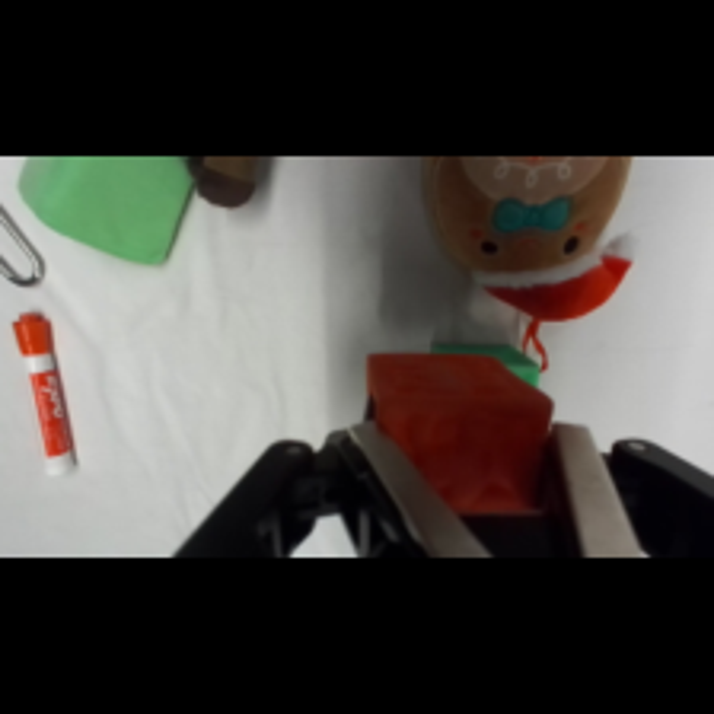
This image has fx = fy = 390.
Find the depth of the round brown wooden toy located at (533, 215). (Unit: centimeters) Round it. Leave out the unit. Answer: 18
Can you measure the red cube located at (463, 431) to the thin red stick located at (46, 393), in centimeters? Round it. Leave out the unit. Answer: 31
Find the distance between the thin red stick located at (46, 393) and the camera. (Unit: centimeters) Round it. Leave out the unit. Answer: 28
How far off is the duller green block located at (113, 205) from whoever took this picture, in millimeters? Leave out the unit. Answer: 226
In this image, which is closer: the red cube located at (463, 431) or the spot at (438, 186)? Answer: red cube located at (463, 431)
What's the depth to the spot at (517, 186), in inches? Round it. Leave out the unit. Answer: 7
